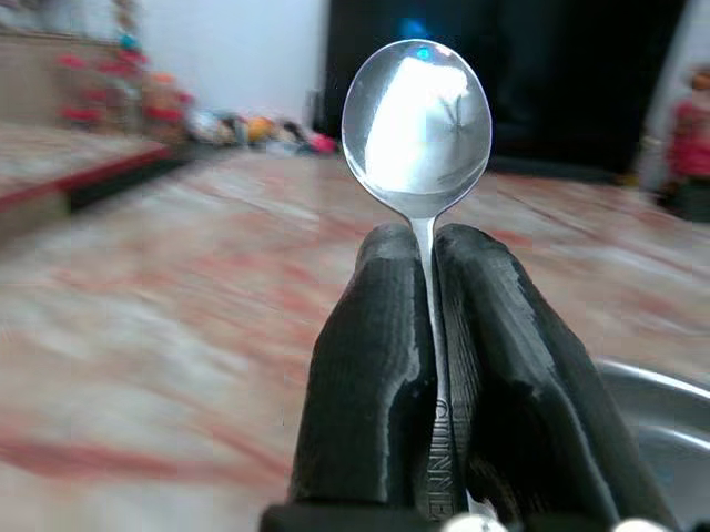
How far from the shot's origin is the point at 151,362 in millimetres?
272

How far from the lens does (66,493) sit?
19.0 cm

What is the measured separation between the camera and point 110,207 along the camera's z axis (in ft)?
1.738

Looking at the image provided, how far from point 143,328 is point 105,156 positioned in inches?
24.76

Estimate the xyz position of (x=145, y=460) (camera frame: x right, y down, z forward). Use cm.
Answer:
(-9.7, 9.2, 20.8)

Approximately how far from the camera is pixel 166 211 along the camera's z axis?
53.0cm

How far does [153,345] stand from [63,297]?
10.4 cm

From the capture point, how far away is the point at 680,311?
1.262 ft

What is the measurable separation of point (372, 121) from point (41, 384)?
24.5cm

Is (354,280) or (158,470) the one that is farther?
(158,470)

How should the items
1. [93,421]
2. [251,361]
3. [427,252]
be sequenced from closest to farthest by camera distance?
[427,252] → [93,421] → [251,361]

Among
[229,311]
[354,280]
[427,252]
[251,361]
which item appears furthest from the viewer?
[229,311]

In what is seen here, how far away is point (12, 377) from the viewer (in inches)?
9.96

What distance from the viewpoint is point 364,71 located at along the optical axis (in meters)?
0.119

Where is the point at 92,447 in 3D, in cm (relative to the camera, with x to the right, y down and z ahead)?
(-12.5, 8.8, 21.2)

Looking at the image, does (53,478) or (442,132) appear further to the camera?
(53,478)

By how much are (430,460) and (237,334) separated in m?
0.254

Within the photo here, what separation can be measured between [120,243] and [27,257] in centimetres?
7.5

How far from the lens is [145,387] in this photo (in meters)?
0.252

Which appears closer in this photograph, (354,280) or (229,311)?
(354,280)

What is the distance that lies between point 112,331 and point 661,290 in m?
0.470

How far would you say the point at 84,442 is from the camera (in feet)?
0.704

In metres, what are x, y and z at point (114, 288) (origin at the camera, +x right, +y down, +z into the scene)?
(-0.189, 0.021, 0.352)
